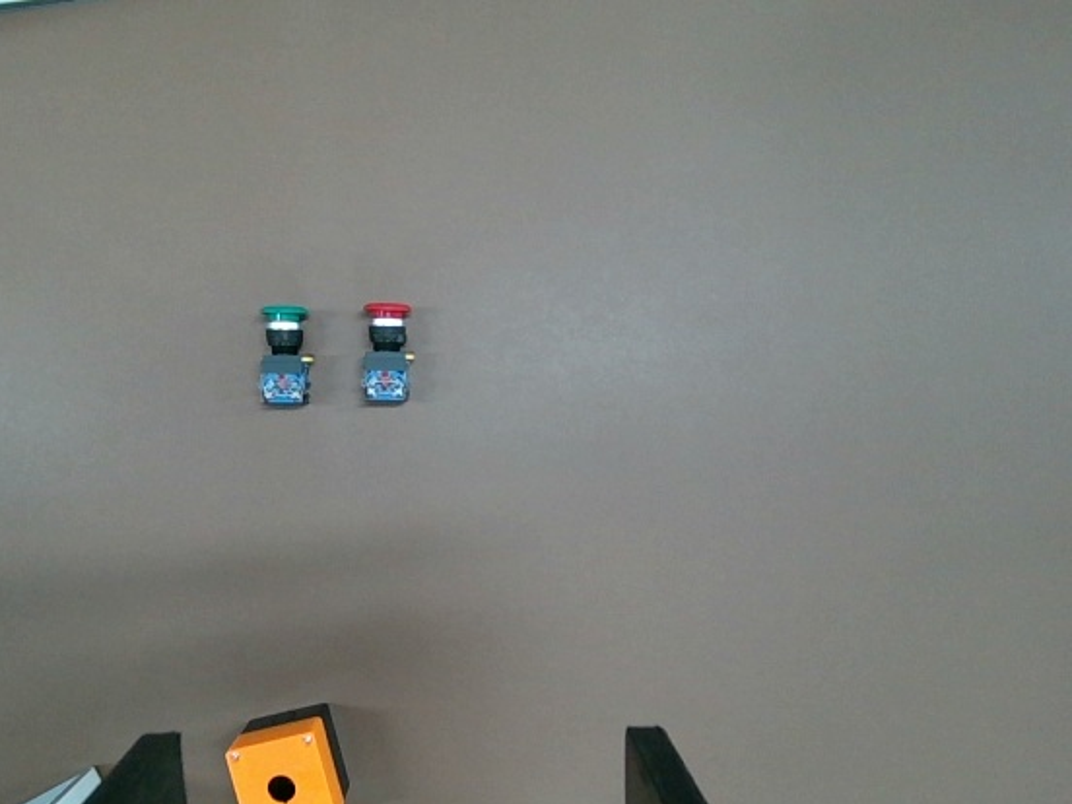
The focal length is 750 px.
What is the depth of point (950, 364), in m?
0.61
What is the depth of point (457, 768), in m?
0.64
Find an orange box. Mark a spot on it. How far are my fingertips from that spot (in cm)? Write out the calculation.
Where the fingertips would meet: pixel (405, 742), depth ≈ 16.4 cm
Orange box: pixel (288, 775), depth ≈ 58.2 cm
Forward = object depth - fingertip depth = 58.2 - 16.4 = 41.8 cm
Right of the fingertips ≈ -11.9 cm
Down from the fingertips ≈ 17.9 cm
Total distance = sqrt(forward^2 + right^2 + down^2) = sqrt(41.8^2 + (-11.9)^2 + 17.9^2) = 47.0 cm
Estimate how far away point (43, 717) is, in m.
0.65
